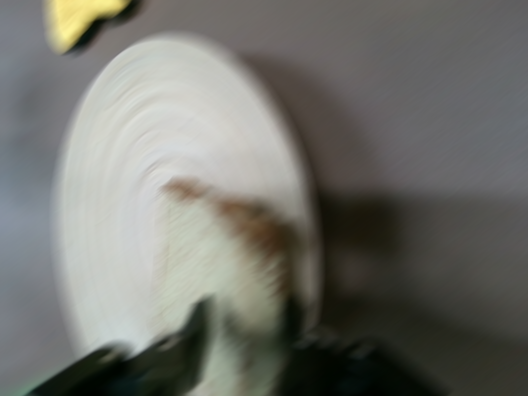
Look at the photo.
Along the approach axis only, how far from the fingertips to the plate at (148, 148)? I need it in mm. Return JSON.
{"result_mm": 119}
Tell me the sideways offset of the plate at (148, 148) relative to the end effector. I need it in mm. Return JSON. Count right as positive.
{"right_mm": -88}
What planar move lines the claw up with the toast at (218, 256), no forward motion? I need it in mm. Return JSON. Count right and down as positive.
{"right_mm": -13, "down_mm": -31}
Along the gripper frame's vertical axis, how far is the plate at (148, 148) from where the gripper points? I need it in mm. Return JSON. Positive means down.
{"down_mm": -90}
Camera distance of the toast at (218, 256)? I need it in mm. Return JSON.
{"result_mm": 160}
